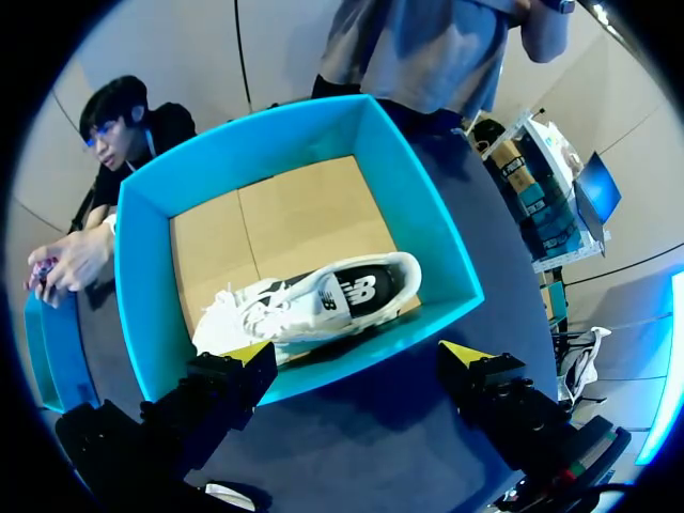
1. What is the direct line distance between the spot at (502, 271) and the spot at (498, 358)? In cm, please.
39.0 cm
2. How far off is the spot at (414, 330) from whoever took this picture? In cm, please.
19.8 cm
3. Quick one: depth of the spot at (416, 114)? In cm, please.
39.6 cm
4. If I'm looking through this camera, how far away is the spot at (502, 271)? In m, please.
0.384 m
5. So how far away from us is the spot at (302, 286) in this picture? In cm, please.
21.8 cm
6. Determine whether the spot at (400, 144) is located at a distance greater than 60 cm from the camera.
no
